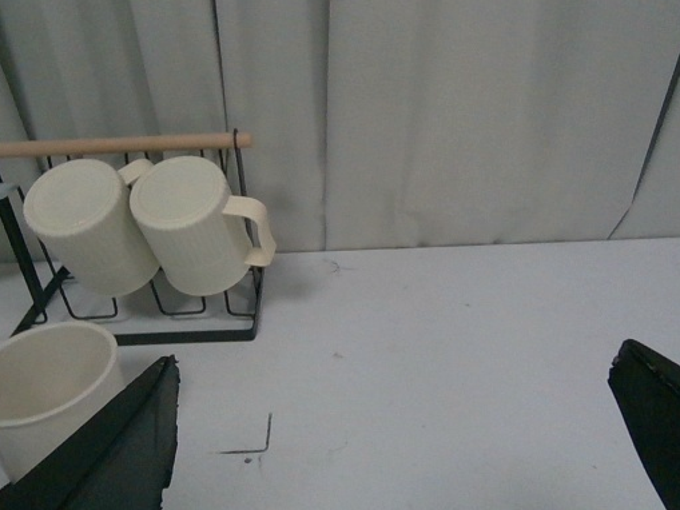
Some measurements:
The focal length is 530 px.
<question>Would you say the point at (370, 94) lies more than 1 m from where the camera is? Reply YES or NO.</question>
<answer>NO</answer>
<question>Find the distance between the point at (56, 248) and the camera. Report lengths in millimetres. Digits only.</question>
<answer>397</answer>
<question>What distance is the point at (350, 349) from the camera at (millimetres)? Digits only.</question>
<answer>483</answer>
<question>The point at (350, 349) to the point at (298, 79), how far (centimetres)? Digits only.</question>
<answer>25.4</answer>
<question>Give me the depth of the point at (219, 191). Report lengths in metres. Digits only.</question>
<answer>0.397</answer>
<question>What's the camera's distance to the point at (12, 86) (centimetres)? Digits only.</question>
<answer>48.9</answer>
